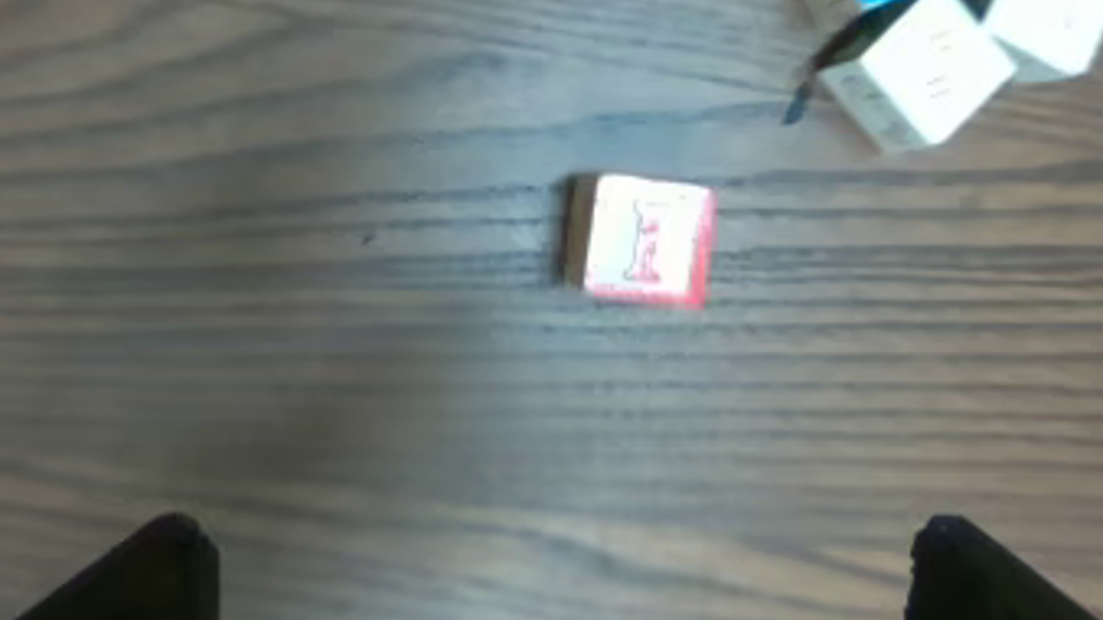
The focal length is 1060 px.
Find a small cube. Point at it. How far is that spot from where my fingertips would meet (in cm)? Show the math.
Where the fingertips would meet: at (534, 576), depth ≈ 9.5 cm
Small cube: at (641, 217), depth ≈ 25.4 cm
Forward = object depth - fingertip depth = 25.4 - 9.5 = 15.9 cm
Right of the fingertips ≈ 2.4 cm
Down from the fingertips ≈ -3.0 cm
Total distance = sqrt(forward^2 + right^2 + down^2) = sqrt(15.9^2 + 2.4^2 + (-3.0)^2) = 16.4 cm
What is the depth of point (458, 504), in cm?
27.8
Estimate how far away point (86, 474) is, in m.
0.265
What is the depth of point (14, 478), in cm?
26.3
